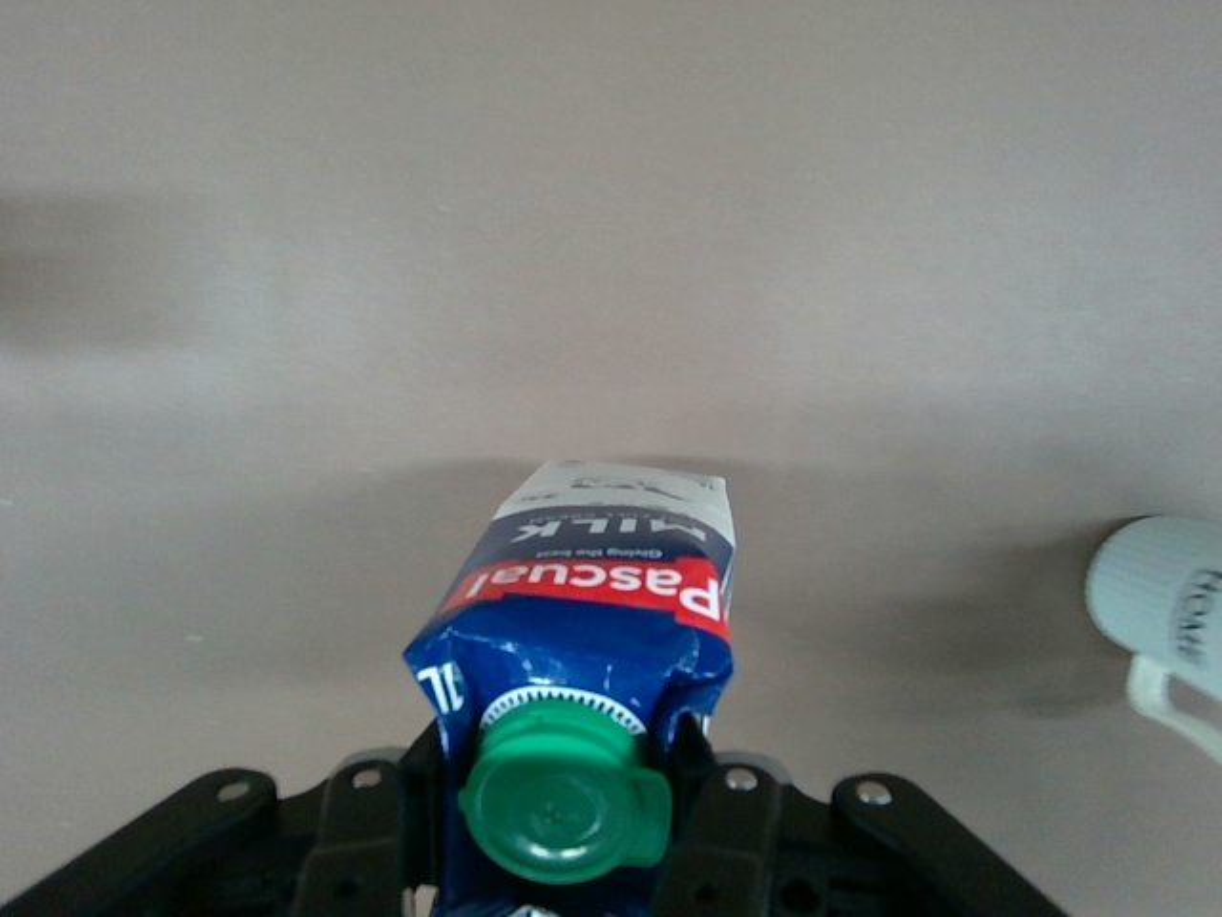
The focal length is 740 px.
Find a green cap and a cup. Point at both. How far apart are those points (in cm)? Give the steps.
Green cap: pixel (562, 801), depth ≈ 12.5 cm
Cup: pixel (1156, 574), depth ≈ 35.6 cm
Offset across the image ≈ 27.1 cm
Depth offset = 35.6 − 12.5 = 23.1 cm
Total distance = √(offset across the image² + depth offset²) = √(27.1² + 23.1²) = 35.6 cm
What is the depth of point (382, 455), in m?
0.39
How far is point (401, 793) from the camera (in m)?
0.12
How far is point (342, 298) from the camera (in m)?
0.37
